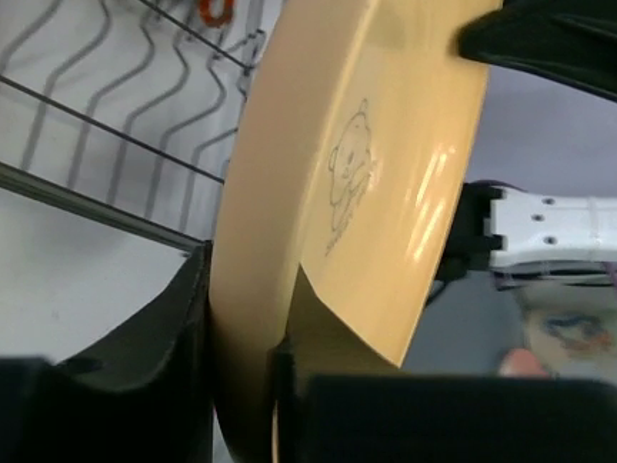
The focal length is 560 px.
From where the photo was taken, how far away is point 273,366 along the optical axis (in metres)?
0.090

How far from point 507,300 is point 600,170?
0.260 metres

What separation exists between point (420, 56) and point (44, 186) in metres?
0.171

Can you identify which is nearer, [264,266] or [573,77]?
[264,266]

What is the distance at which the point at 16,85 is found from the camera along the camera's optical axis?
331 mm

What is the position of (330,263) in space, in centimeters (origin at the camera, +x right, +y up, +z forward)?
(0.7, -1.1, 19.6)

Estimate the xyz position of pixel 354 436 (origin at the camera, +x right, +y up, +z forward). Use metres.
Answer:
(0.003, -0.011, 0.032)

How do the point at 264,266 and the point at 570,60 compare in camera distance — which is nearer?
the point at 264,266

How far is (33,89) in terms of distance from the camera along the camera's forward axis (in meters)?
0.349

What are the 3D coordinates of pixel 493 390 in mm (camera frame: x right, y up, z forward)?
(11, -9, 34)

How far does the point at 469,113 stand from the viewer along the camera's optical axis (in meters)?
0.255

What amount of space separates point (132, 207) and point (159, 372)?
1.151 feet

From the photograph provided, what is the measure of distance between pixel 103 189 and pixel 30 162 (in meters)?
0.054

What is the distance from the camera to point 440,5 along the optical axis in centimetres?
20.7

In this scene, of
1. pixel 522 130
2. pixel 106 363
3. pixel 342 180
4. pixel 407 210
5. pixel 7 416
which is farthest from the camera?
pixel 522 130

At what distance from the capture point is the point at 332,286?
201 mm

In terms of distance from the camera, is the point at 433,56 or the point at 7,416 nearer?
the point at 7,416

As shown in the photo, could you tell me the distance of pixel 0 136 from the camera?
0.331 meters

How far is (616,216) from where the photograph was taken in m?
0.486

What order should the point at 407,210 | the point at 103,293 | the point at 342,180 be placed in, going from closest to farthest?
the point at 342,180, the point at 407,210, the point at 103,293

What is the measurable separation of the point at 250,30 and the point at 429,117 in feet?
1.091

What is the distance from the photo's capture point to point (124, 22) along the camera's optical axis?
407 mm

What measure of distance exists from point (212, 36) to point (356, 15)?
0.424 m
